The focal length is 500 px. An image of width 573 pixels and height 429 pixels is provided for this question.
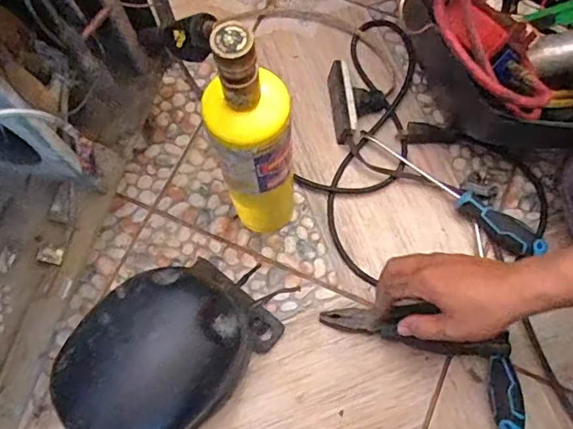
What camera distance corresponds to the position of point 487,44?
496 millimetres

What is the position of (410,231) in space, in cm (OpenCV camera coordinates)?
(15.4, 2.1, 62.5)

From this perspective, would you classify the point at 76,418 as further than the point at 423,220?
No

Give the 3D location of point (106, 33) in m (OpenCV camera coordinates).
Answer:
(-0.194, -0.196, 0.544)

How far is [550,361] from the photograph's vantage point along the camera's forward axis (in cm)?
57.2

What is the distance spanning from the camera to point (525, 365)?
1.877 feet

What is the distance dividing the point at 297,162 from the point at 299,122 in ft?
0.183

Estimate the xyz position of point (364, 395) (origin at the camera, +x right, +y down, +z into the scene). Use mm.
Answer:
(88, 204, 567)

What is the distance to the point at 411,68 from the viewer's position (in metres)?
0.699

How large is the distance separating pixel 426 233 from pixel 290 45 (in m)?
0.332

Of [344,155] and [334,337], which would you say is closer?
[334,337]

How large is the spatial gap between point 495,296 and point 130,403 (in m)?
0.317

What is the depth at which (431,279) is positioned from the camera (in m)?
0.463

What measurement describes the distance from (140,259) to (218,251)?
9.7 cm

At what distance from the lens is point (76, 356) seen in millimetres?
413

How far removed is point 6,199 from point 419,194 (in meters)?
0.480

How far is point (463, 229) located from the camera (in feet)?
2.022

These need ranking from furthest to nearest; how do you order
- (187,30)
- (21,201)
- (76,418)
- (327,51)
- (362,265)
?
(327,51)
(362,265)
(21,201)
(187,30)
(76,418)

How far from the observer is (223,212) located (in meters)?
0.646

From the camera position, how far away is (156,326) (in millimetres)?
423

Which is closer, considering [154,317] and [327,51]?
[154,317]

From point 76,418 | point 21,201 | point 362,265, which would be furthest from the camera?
point 362,265

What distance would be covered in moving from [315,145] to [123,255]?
0.285 meters
